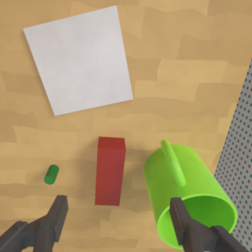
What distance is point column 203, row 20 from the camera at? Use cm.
24.3 cm.
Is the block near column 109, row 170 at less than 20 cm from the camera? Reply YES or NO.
NO.
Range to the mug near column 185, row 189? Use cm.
22.3 cm.
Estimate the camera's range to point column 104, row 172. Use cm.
28.0 cm.
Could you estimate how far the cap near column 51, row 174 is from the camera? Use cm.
28.5 cm.
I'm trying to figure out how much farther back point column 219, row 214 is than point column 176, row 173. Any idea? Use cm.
4.2 cm.
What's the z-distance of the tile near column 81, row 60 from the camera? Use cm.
24.6 cm.
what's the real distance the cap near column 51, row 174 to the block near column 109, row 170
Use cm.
8.3 cm.
